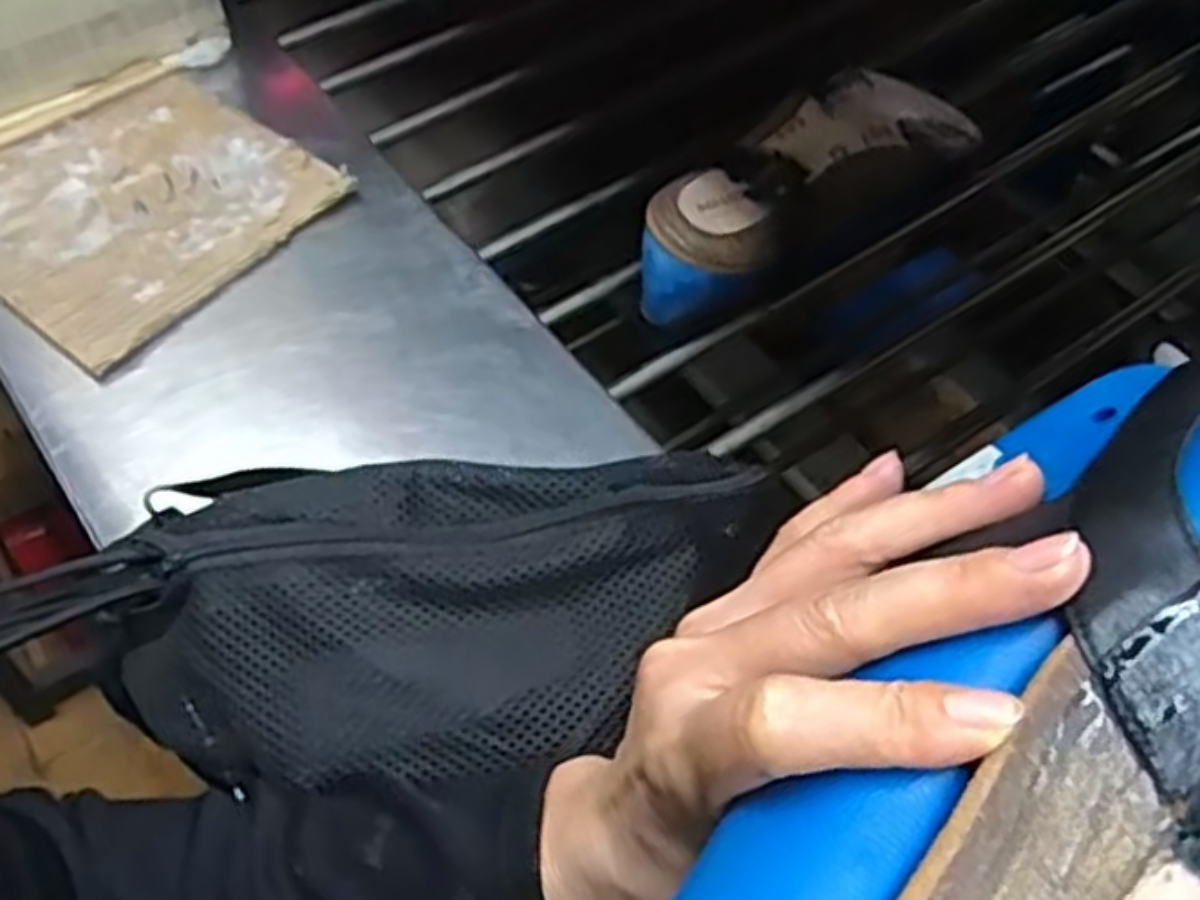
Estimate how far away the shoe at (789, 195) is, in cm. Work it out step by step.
Edges: (641, 315), (969, 117)
True size across the view ≈ 22.3 cm
Size in the image = √((969 - 641)² + (315 - 117)²) = 383 px
Focal length ≈ 1120 px
Depth = focal length × true size / size in the image = 1120 × 22.3 / 383 = 65.2 cm
